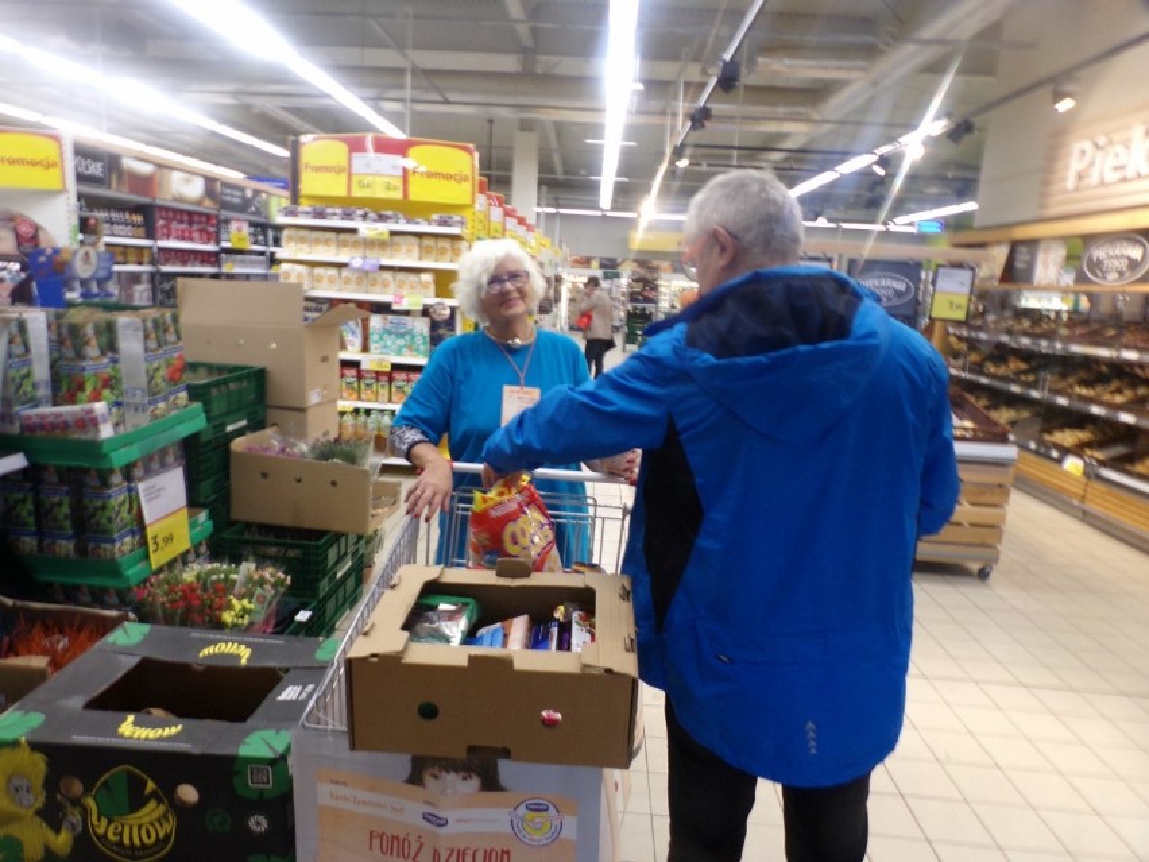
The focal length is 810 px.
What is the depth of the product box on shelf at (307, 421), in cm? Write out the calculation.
Opposite edges: (266, 424), (339, 418)
Real span ≈ 32.8 cm
Span in pixels = √((339 - 266)² + (424 - 418)²) = 73 px
Depth = focal length × real span / span in pixels = 810 × 32.8 / 73 = 363.9 cm
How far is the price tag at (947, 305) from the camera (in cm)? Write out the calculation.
Opposite edges: (930, 306), (969, 306)
Real span ≈ 32.2 cm
Span in pixels = 969 - 930 = 39 px
Depth = focal length × real span / span in pixels = 810 × 32.2 / 39 = 668.8 cm
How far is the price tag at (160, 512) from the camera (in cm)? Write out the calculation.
Opposite edges: (159, 473), (173, 559)
Real span ≈ 26.5 cm
Span in pixels = √((173 - 159)² + (559 - 473)²) = 87 px
Depth = focal length × real span / span in pixels = 810 × 26.5 / 87 = 246.7 cm
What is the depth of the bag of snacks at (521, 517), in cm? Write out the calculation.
Opposite edges: (527, 474), (527, 562)
Real span ≈ 20.7 cm
Span in pixels = 562 - 474 = 88 px
Depth = focal length × real span / span in pixels = 810 × 20.7 / 88 = 190.5 cm
